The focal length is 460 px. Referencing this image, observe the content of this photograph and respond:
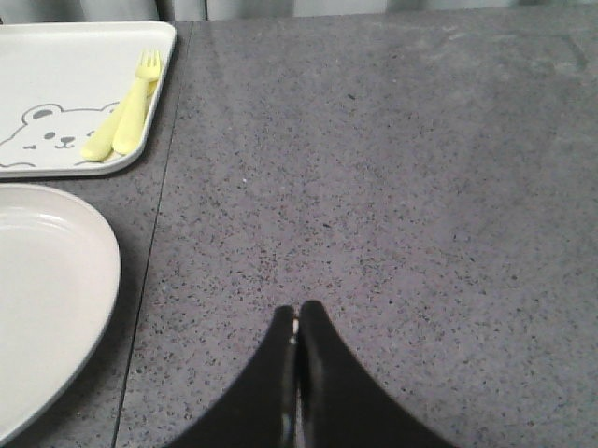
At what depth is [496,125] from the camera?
0.42 meters

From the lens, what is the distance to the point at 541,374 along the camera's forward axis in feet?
0.84

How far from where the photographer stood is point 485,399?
24.7 centimetres

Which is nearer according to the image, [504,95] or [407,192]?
[407,192]

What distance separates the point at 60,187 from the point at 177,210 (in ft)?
0.33

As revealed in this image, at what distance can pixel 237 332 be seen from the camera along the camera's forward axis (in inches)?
10.82

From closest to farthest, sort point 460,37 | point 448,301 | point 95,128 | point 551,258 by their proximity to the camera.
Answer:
1. point 448,301
2. point 551,258
3. point 95,128
4. point 460,37

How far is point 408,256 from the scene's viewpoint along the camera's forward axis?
12.38 inches

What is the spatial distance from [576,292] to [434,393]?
0.400 feet

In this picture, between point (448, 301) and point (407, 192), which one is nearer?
point (448, 301)

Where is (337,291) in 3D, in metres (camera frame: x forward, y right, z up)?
(0.295, 0.027, -0.050)

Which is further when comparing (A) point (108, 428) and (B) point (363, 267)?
(B) point (363, 267)

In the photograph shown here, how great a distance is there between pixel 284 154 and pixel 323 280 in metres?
0.14

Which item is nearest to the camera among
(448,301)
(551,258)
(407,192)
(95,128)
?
(448,301)

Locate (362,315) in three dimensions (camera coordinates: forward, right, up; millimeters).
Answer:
(282, 40, -62)

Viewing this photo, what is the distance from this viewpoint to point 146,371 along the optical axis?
0.848ft

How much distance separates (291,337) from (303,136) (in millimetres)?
330

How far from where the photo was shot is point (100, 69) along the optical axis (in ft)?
1.59

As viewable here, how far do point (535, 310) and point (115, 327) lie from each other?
0.26 meters

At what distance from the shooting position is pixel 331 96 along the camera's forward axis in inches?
17.96

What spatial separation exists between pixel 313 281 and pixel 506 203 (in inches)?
6.49

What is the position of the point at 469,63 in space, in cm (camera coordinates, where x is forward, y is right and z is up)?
(49.8, 18.6, 16.1)

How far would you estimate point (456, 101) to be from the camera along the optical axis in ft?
1.47
